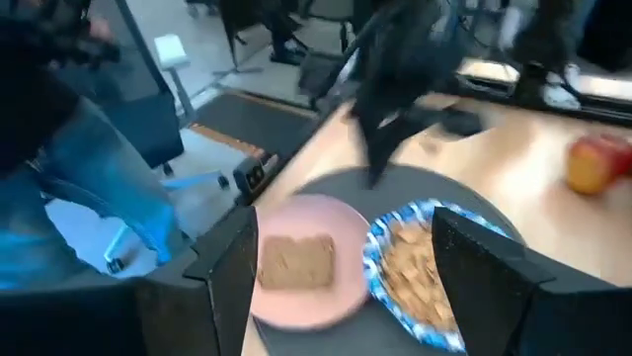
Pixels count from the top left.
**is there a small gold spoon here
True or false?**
false

